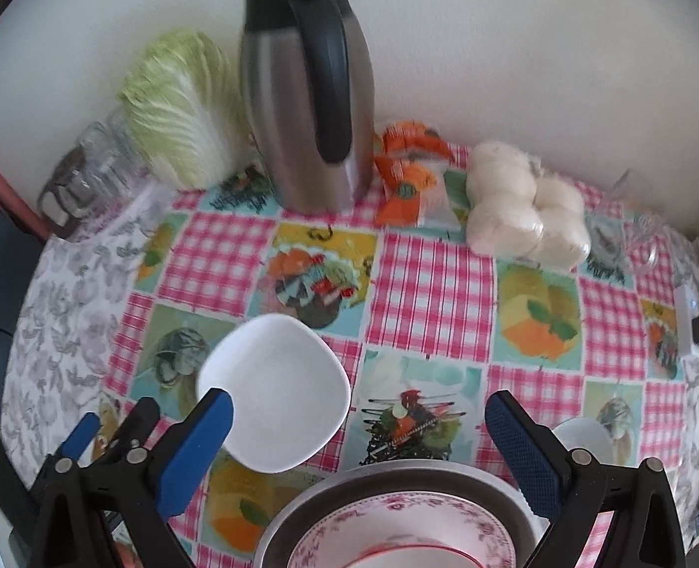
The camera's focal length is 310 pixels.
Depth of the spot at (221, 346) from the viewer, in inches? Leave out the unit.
8.6

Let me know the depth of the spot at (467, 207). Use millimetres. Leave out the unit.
339

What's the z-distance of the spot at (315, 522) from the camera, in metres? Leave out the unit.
0.169

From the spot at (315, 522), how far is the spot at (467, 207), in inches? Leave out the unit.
14.0

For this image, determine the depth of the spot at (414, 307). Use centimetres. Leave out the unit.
28.9

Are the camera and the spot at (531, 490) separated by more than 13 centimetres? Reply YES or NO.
NO

